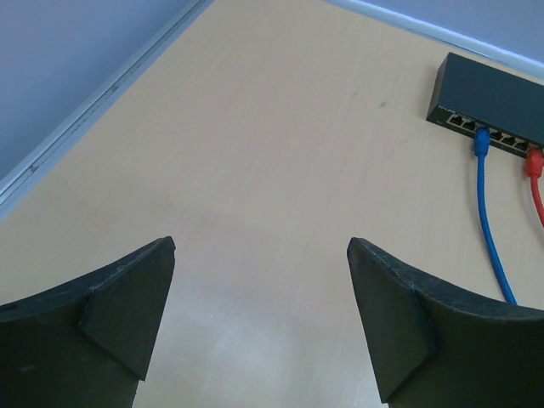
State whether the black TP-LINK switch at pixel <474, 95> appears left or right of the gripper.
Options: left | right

right

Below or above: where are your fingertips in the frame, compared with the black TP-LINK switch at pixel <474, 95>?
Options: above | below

below

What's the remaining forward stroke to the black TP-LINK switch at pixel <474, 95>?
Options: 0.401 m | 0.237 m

0.237 m

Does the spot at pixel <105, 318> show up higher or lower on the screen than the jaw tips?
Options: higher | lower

lower

